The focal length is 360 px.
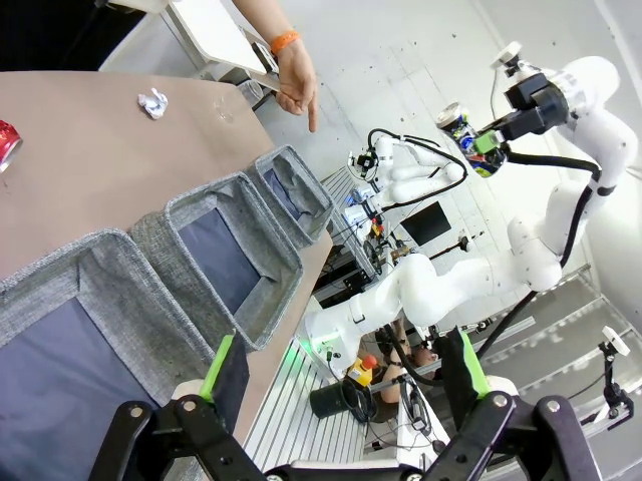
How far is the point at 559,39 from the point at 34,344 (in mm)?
2982

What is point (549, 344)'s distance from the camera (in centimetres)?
299.3

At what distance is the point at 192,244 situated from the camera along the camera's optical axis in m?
0.535

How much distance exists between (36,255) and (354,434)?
0.966 m

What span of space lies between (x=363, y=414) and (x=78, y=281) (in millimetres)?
943

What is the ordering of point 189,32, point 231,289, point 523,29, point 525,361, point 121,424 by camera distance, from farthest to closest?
point 525,361 → point 523,29 → point 189,32 → point 231,289 → point 121,424

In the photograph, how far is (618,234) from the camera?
2347mm

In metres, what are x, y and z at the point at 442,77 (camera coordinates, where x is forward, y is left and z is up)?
(3.123, -1.141, 1.631)

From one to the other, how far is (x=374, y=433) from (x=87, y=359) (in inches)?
39.03

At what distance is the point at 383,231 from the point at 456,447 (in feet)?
8.064

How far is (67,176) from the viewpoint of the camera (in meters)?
0.367

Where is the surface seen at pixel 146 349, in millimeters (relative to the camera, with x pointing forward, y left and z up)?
(361, 197, -114)

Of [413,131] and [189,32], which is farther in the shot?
[413,131]

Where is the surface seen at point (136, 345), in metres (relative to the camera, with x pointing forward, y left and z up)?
(0.354, 0.206, -0.108)

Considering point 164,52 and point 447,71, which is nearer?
point 164,52

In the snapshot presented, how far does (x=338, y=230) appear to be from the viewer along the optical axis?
2107mm

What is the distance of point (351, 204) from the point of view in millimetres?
2342

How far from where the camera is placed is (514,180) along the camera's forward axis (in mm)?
3260

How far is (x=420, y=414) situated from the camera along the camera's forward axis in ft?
3.914

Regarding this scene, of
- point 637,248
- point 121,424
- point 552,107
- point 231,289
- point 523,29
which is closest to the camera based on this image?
point 121,424

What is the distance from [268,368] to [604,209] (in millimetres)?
3178

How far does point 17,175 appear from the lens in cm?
29.5
